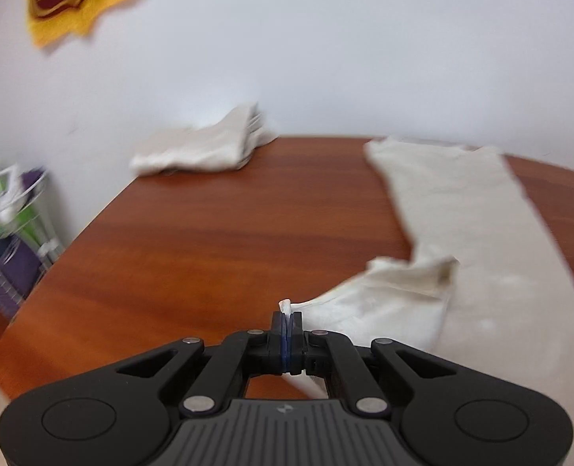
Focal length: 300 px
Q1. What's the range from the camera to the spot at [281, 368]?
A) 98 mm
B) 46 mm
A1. A

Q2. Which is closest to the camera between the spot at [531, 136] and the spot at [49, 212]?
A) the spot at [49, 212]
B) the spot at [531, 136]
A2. B

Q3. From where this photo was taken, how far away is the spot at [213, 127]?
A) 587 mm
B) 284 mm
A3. A

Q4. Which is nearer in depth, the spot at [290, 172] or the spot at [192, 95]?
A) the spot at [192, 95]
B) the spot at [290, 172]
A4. B

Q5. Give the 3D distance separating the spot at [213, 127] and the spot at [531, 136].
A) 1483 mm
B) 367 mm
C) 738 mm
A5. C

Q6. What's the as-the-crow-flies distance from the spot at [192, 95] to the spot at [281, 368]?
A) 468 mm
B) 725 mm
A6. B

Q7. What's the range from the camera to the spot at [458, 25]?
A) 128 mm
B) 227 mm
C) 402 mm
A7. C

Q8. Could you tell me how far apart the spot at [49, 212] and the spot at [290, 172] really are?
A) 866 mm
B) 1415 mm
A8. B

